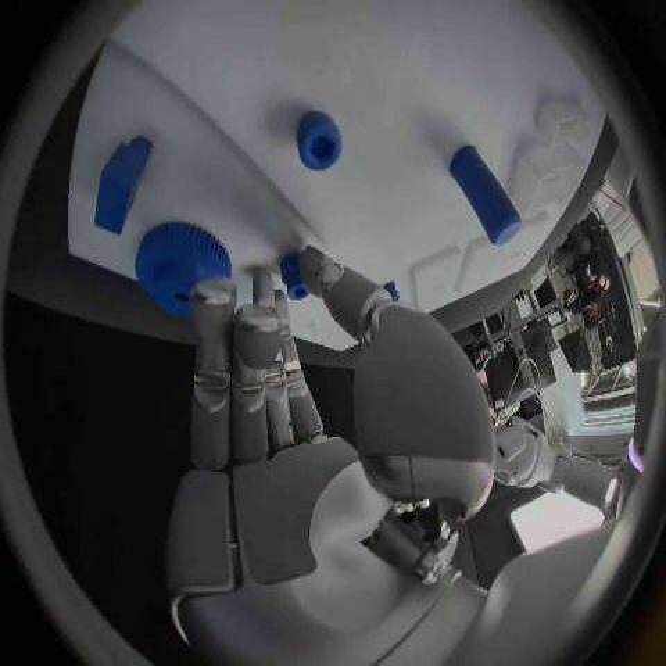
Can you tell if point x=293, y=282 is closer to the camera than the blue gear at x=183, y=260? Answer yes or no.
No
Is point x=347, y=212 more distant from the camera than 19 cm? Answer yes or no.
No
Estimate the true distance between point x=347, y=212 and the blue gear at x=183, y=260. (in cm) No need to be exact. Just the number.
9
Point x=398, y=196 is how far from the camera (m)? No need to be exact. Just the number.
0.09
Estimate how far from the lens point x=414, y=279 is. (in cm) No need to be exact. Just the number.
18
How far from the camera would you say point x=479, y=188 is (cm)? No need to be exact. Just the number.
7
